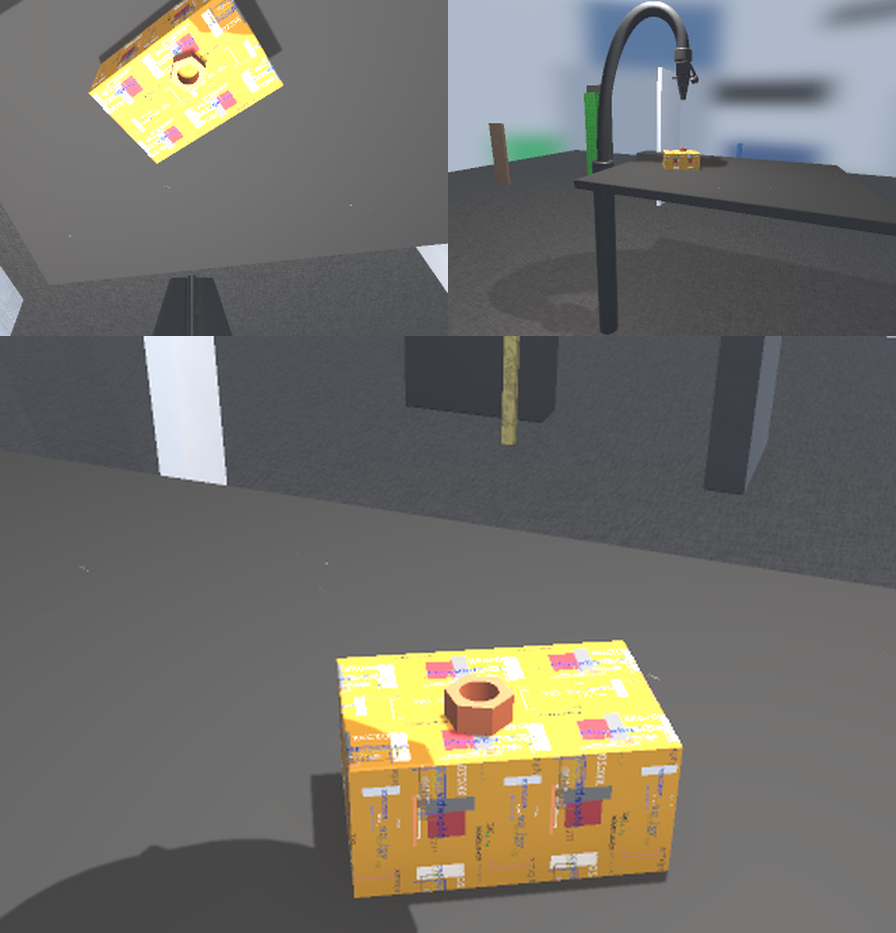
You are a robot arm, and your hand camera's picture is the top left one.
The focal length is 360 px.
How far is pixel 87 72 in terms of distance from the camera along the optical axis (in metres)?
0.352

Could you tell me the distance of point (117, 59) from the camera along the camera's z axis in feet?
1.054

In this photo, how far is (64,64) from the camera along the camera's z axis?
1.131 feet

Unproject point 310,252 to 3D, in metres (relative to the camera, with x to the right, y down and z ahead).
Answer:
(0.130, 0.129, 0.560)

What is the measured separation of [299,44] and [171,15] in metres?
0.130

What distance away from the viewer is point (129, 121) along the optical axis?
0.317 meters

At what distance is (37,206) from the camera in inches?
17.59

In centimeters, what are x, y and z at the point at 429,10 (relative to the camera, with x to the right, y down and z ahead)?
(19.2, -14.8, 36.0)

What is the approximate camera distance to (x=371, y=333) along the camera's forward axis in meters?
2.388

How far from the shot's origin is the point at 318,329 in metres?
2.295

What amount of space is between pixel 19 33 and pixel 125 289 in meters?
1.742

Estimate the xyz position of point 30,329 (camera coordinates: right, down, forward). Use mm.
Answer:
(-1122, 937, 1994)

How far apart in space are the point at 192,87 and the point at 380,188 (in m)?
0.322

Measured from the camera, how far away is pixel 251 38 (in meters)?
0.287

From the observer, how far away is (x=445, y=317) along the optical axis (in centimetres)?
234.6
